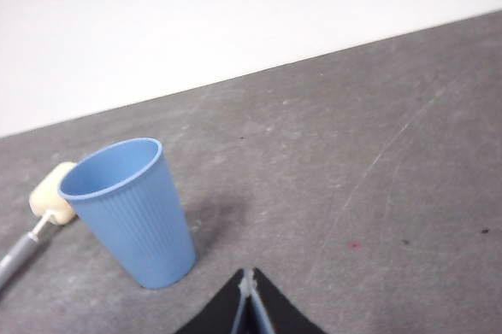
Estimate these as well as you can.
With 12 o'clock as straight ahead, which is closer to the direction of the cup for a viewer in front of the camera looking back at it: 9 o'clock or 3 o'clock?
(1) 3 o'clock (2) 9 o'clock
1
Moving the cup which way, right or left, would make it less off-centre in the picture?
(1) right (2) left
1
